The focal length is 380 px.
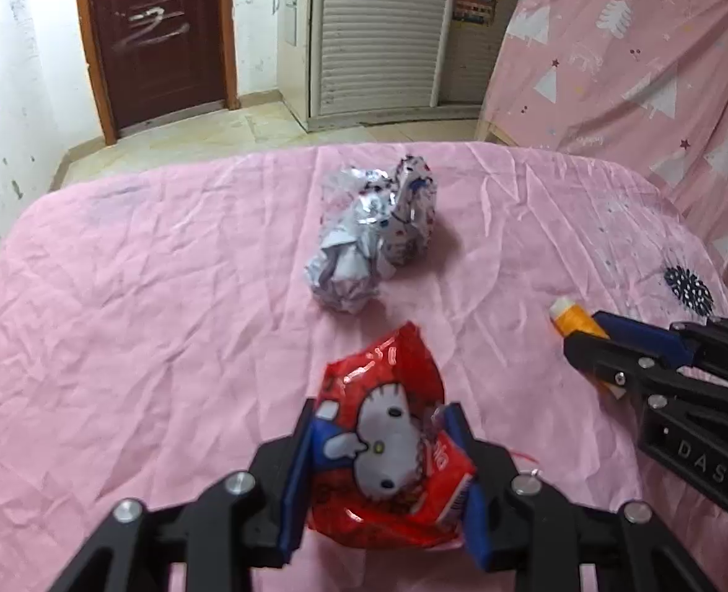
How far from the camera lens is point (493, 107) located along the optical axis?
59.62 inches

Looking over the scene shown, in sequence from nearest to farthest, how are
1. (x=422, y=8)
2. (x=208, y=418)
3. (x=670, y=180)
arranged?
(x=208, y=418) < (x=670, y=180) < (x=422, y=8)

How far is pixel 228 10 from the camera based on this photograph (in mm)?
1637

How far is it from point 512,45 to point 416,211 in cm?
161.4

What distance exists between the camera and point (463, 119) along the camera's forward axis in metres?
2.164

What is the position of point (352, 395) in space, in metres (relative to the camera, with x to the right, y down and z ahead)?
(-0.003, 0.026, 0.098)

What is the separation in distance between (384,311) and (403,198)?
2.22 inches

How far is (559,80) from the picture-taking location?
1.165 m

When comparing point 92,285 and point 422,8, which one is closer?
point 92,285

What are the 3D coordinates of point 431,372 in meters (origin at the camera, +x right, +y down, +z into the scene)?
(0.020, 0.022, 0.108)

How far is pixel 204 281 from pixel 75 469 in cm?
10.9

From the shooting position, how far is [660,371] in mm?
111

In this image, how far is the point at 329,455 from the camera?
0.300 feet

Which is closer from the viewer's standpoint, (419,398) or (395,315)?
(419,398)

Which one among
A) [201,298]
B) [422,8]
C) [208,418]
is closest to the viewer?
[208,418]

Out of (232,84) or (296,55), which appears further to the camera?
(232,84)

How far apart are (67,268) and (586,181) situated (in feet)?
1.276

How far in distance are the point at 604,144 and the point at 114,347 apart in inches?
57.84

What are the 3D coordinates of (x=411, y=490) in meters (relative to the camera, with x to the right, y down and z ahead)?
(0.012, 0.050, 0.089)

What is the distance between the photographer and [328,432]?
9.4cm

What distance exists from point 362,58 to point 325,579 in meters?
2.053

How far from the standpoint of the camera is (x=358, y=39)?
5.210 ft

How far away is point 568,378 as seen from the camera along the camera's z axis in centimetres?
15.4
